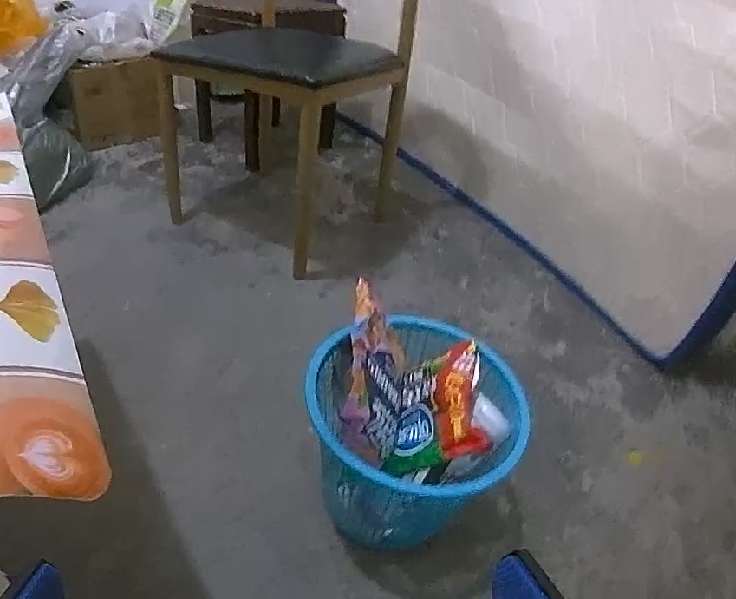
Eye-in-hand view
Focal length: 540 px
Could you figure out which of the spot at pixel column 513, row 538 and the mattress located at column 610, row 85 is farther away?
the mattress located at column 610, row 85
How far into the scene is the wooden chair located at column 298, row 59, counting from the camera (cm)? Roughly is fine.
89 centimeters
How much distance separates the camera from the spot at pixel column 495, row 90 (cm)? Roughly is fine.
124 centimeters
